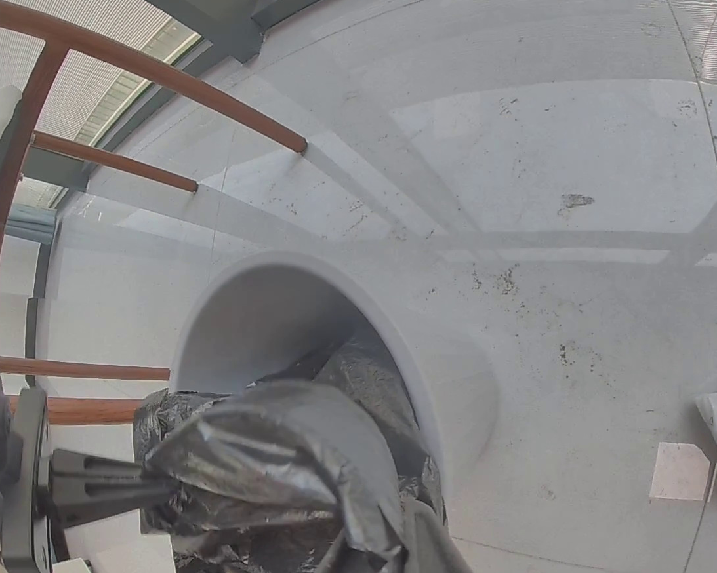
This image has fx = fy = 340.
Input: Where along the depth axis is the surface at 348,117, counting from the camera, in cm?
Output: 51.9cm
Input: What's the front-to-back distance from the surface at 191,347 to the surface at 581,202, relative to the camera, in cm?
Output: 6.5cm
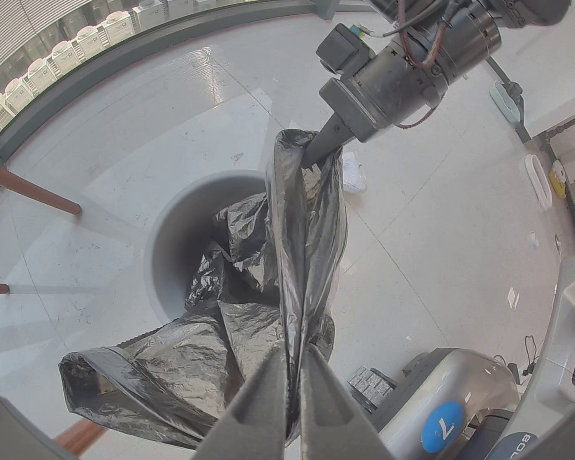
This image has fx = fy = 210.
Input: Where along the depth axis is the surface at 313,112, counting from the camera, in cm?
Output: 61.2cm
Input: What's the front-to-back distance from the surface at 243,180 to the surface at 410,354, relative to the camera, in cm?
Output: 24.6cm
